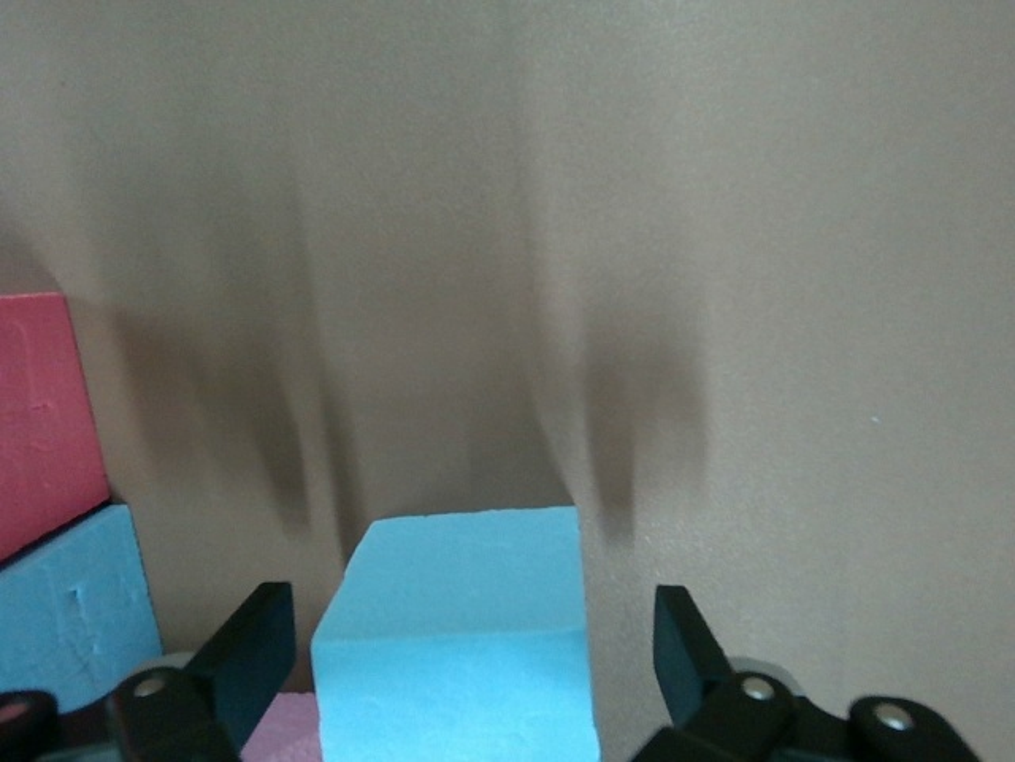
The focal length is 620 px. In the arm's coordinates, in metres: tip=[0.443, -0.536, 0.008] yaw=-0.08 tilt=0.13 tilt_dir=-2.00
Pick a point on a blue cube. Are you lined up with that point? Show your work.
Blue cube: pixel (452, 635)
Going straight down, the gripper lands at: (473, 620)
Gap right in the picture ≈ 0.001 m
Gap up in the picture ≈ 0.024 m, after correcting for the viewing angle (in raw pixels, the point is below the landing spot)
Picture right, in the arm's axes = (cos(yaw), sin(yaw)) = (cos(-0.08), sin(-0.08)) = (0.997, -0.080)
Picture up, in the arm's axes = (-sin(yaw), cos(yaw)) = (0.080, 0.997)
Move = gap right × picture right + gap up × picture up = 0.001 × (0.997, -0.080) + 0.024 × (0.080, 0.997) = (0.003, 0.024) m
Goal = tip + move = (0.443, -0.536) + (0.003, 0.024) = (0.446, -0.512) m
Distance to move = √(0.003² + 0.024²) = 0.024 m
Lined up (within 0.02 m)? 0.024 ≥ 0.02, so no
